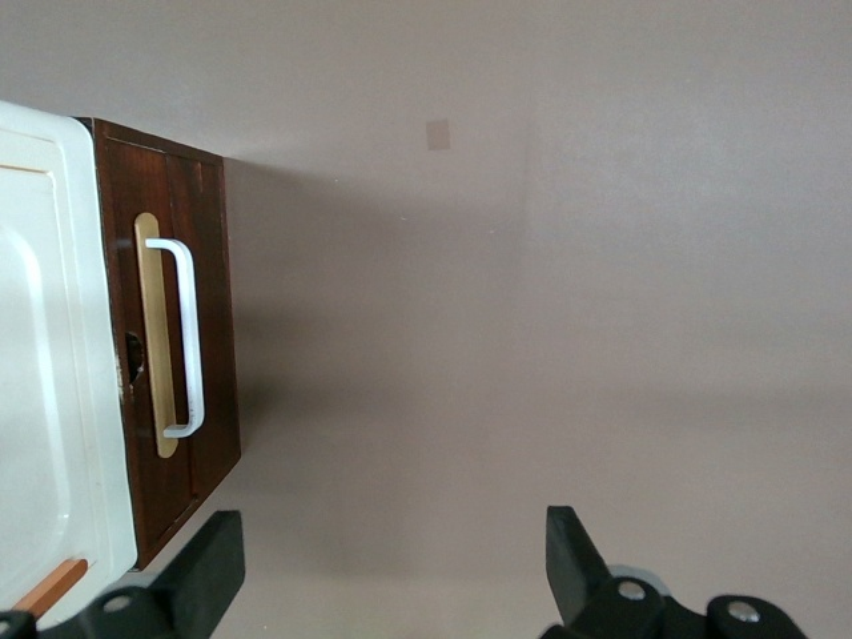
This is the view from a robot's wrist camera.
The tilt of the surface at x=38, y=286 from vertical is 2°.
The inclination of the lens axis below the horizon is 78°.
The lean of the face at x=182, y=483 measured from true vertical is 1°.
